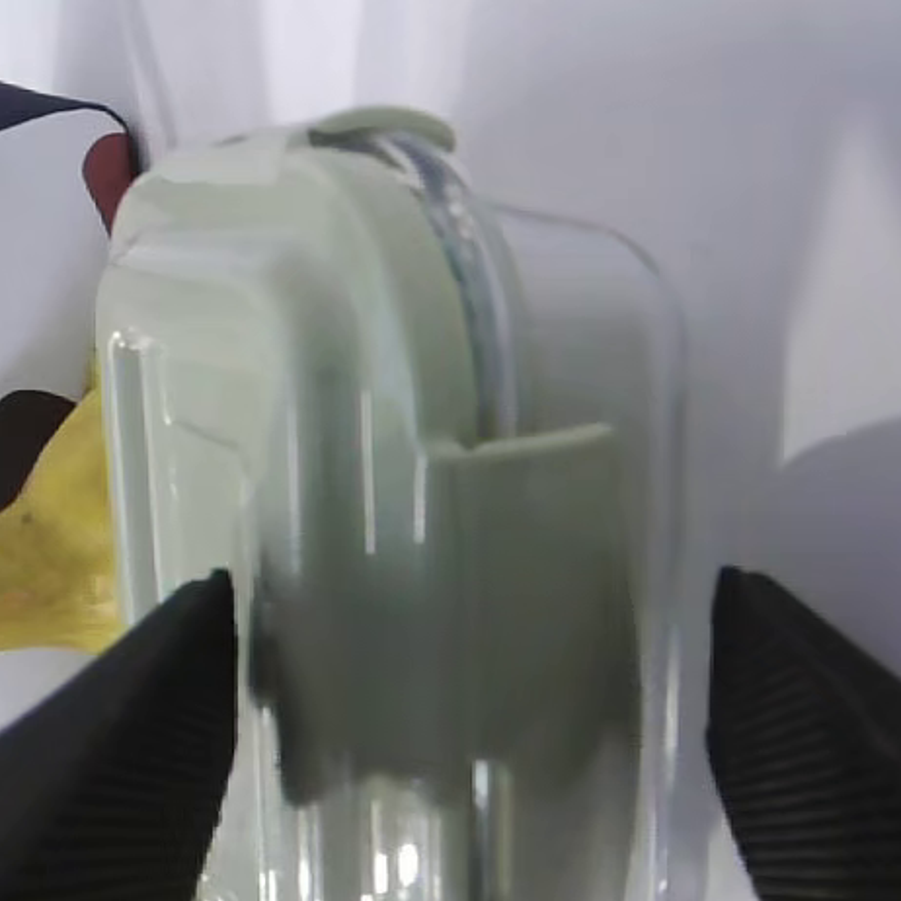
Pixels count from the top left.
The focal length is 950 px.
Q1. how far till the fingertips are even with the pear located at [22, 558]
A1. Roughly 8.8 centimeters

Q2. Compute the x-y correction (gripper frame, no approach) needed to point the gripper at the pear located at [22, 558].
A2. 9.8 centimeters left and 4.2 centimeters down

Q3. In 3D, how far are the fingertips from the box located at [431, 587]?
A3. Roughly 2.6 centimeters

